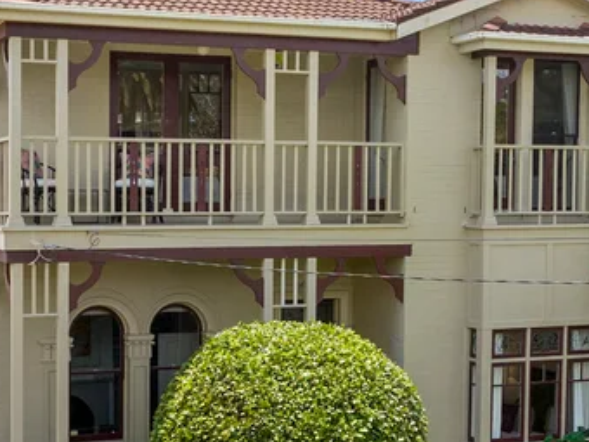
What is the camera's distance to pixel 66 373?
14.6 metres

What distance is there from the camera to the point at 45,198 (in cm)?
1449

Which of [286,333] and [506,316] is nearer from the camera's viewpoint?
[286,333]

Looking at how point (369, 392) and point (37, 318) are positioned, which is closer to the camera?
point (369, 392)

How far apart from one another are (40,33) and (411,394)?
5.76 metres

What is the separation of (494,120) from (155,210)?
184 inches

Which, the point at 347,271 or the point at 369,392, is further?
the point at 347,271

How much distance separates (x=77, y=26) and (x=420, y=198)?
16.1ft

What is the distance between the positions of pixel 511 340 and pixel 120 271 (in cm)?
518

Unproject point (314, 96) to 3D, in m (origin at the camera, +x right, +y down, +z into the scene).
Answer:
(0.25, -1.52, 15.78)

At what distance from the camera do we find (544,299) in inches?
658

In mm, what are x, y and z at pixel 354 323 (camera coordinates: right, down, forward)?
(834, 1426, 17733)

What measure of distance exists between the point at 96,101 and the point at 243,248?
280 cm

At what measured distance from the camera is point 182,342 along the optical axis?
16771 mm

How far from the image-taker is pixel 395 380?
13.7 m

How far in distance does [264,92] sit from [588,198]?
4.69 metres

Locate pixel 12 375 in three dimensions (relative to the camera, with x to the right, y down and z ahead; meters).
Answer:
(-3.21, 1.76, 14.51)

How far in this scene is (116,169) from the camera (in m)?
16.6

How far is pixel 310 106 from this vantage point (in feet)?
51.8

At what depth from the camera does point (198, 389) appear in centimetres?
1328

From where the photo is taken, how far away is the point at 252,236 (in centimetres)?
1552
